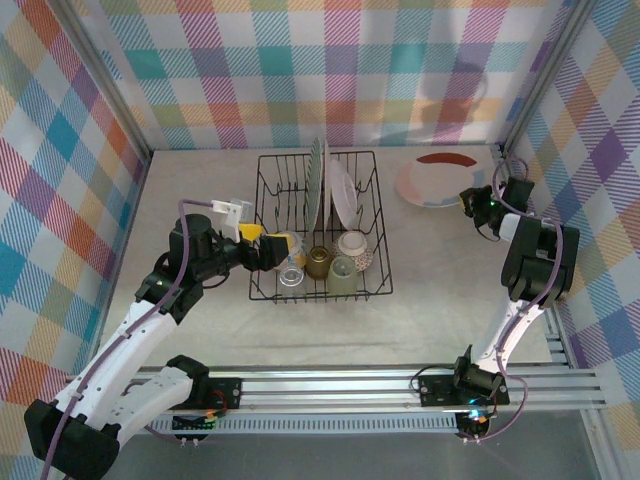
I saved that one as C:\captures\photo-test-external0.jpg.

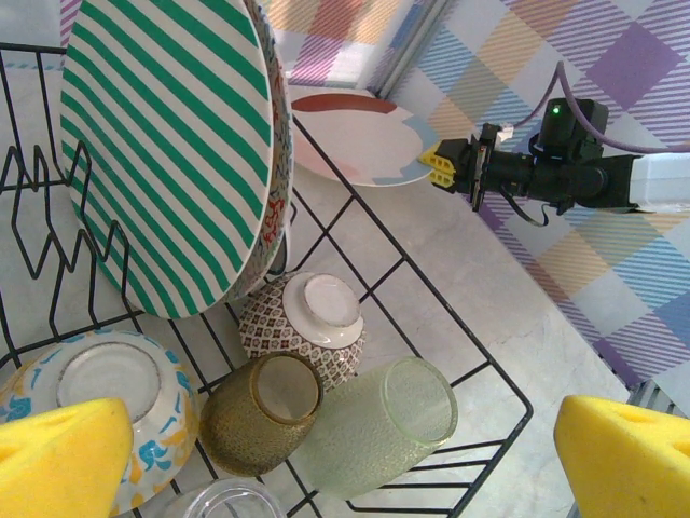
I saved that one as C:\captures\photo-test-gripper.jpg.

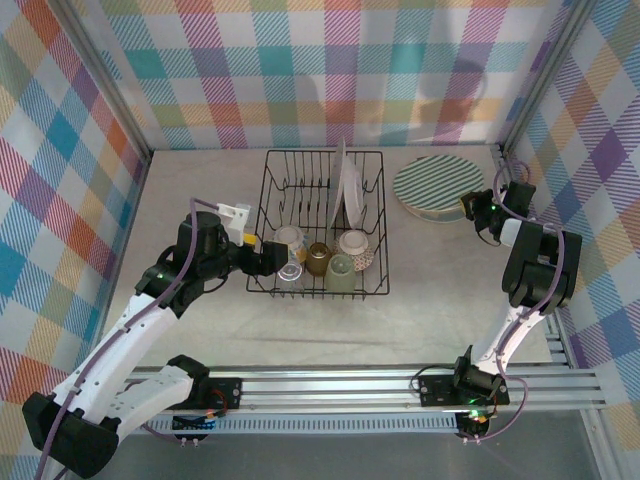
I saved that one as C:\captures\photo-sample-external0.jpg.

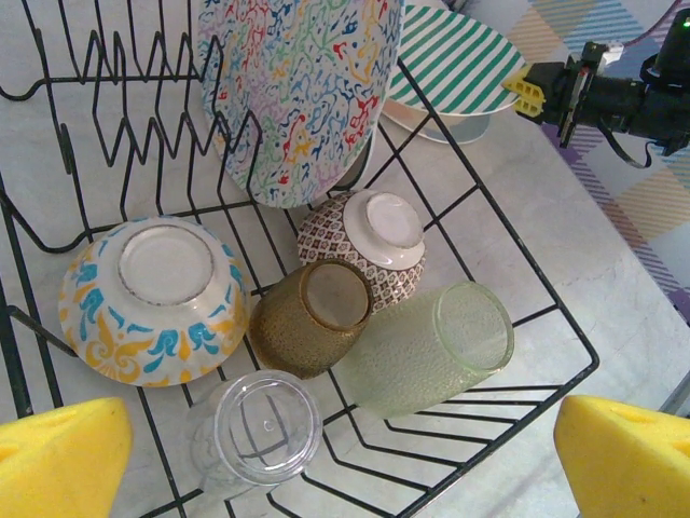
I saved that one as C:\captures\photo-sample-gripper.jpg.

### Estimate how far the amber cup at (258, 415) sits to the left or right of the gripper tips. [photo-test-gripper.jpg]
left by 4.9 centimeters

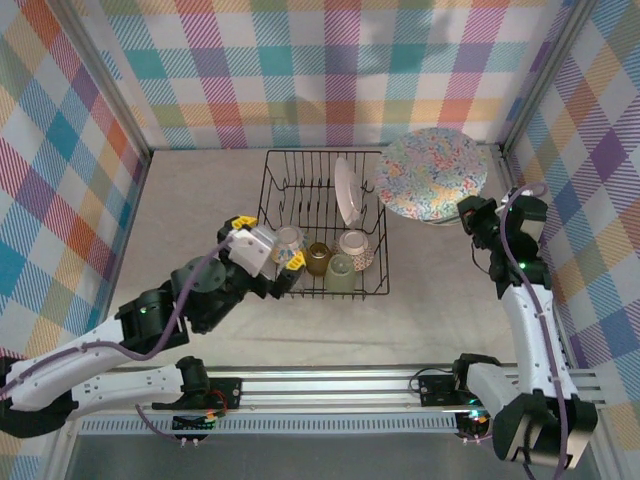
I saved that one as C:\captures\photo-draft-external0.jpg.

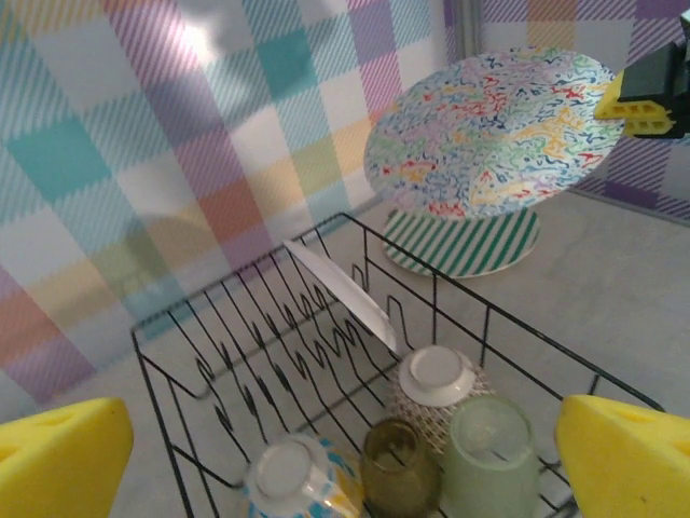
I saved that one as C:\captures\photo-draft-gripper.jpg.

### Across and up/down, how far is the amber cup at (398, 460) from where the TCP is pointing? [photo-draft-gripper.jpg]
right by 4.8 centimeters; down by 22.6 centimeters

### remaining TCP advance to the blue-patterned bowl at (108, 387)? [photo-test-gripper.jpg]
11.5 centimeters

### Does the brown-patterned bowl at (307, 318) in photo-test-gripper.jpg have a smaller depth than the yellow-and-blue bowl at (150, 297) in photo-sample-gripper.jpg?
no

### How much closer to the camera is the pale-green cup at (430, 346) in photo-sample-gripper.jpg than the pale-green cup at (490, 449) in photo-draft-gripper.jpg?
5.2 centimeters

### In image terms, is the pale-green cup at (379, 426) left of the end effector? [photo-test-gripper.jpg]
no

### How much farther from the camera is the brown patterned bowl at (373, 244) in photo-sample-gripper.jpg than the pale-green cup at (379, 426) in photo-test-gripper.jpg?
7.0 centimeters

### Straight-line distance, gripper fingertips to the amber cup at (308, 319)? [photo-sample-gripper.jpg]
15.8 centimeters

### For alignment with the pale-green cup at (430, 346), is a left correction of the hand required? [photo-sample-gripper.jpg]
no

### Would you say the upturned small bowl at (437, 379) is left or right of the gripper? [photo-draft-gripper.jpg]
right

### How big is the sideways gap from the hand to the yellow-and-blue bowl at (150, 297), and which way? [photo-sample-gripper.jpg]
left by 10.6 centimeters

